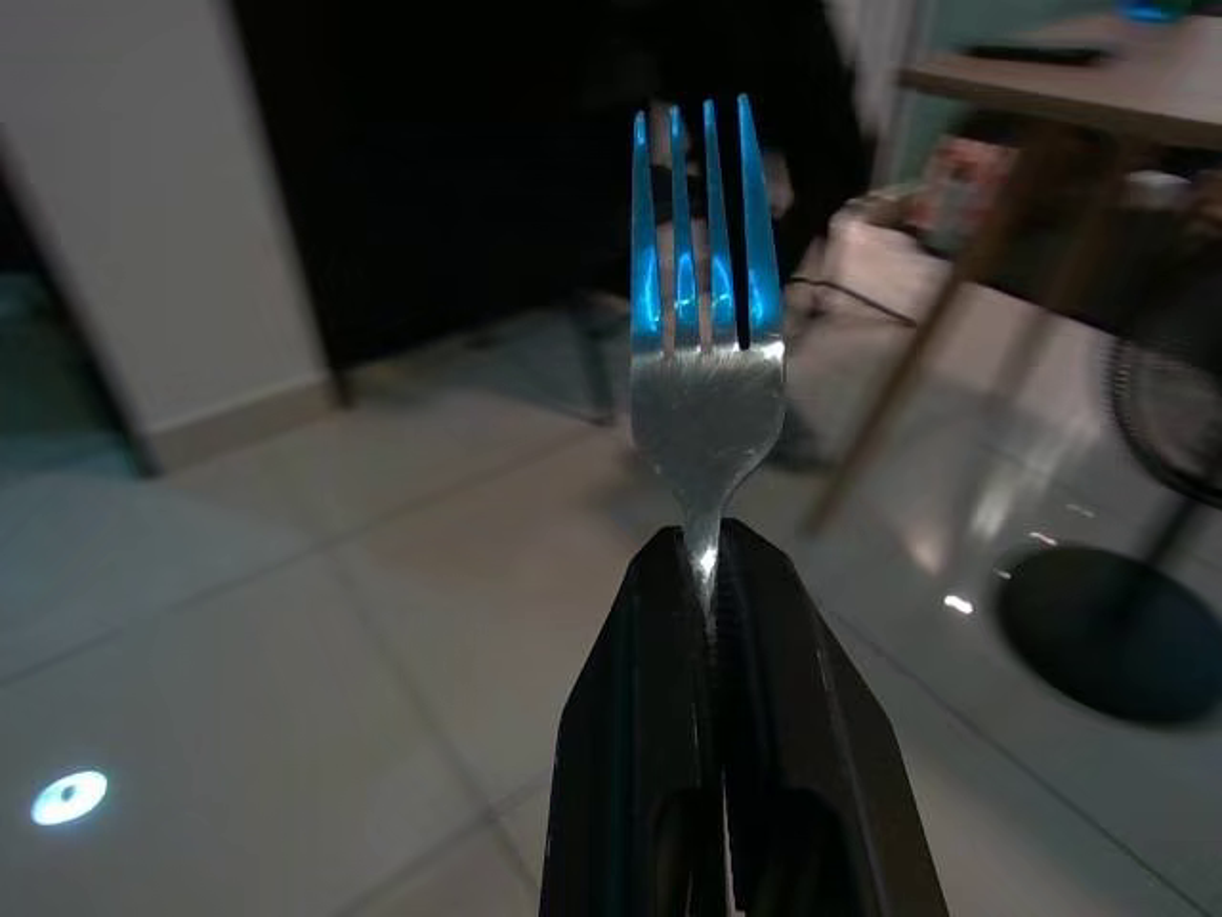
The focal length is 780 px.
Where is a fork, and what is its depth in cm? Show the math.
Position in the image: (707, 390)
Edge pixels: (631, 364), (783, 364)
Apparent size = 783 - 631 = 152 px
True size ≈ 2.3 cm
Distance from the camera = focal length · true size / apparent size = 780 · 2.3 / 152 = 11.8 cm
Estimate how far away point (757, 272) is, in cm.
12.1
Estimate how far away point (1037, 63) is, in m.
0.862
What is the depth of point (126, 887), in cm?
83.8
